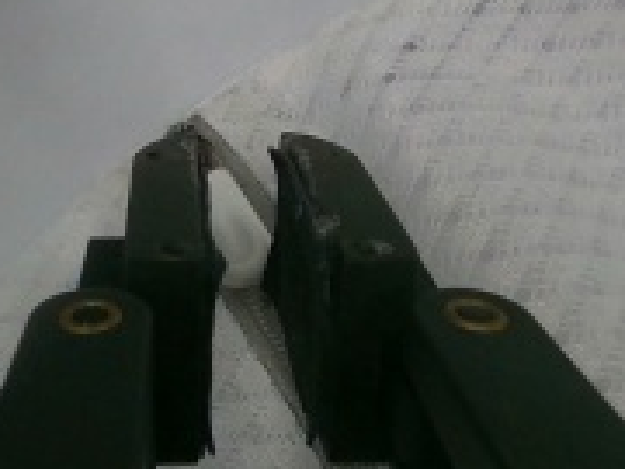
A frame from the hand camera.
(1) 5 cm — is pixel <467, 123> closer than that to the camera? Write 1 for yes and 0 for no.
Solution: 0
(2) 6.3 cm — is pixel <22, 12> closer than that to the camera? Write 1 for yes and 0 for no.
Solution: 0
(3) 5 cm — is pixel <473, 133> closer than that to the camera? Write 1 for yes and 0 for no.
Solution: 0
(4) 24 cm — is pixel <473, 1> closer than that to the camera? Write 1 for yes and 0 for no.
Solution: 1
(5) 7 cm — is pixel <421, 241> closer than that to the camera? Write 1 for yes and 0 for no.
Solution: 0
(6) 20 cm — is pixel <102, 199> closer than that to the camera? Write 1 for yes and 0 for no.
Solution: 1
